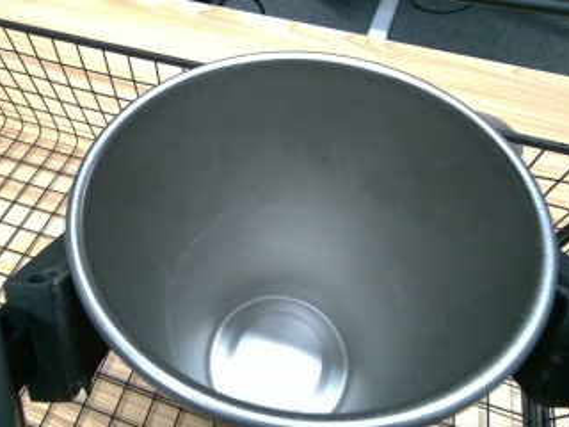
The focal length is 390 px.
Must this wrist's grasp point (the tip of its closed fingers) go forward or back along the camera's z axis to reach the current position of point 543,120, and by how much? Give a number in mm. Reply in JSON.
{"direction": "forward", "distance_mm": 150}

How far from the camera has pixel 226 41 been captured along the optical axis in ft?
0.951

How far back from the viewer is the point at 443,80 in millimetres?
279

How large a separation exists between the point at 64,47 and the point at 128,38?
0.048m

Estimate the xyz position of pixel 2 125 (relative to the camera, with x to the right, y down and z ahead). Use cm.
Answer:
(-17.6, -5.5, 22.8)

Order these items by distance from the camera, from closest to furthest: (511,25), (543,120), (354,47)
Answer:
1. (543,120)
2. (354,47)
3. (511,25)

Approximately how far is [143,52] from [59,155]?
10.0cm

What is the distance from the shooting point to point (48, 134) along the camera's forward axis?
228 mm

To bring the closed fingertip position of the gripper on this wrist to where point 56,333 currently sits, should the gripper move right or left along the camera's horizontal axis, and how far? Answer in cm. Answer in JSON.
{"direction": "left", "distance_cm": 4.0}

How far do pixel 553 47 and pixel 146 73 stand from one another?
5.240 ft

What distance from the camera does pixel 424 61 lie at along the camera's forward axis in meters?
0.290

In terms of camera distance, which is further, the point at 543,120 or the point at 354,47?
the point at 354,47

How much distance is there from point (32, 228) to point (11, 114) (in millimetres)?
95

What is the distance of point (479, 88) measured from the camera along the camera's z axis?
0.277m

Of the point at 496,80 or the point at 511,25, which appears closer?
the point at 496,80

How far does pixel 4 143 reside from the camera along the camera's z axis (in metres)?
0.222

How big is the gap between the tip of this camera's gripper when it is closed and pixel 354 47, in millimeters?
231

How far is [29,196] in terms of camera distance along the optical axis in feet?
0.667

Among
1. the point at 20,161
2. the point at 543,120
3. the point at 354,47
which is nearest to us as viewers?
the point at 20,161

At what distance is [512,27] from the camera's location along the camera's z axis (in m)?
1.451

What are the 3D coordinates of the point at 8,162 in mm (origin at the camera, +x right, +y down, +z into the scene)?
(-162, -30, 214)

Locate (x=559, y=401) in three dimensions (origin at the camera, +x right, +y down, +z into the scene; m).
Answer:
(0.049, 0.034, 0.073)

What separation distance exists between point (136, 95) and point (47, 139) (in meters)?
0.062

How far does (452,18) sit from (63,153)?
5.260 ft

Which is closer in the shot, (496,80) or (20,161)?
(20,161)

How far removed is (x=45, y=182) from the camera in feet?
0.685

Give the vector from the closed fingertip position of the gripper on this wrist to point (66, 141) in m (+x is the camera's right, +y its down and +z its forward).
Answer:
(-0.134, -0.050, 0.113)
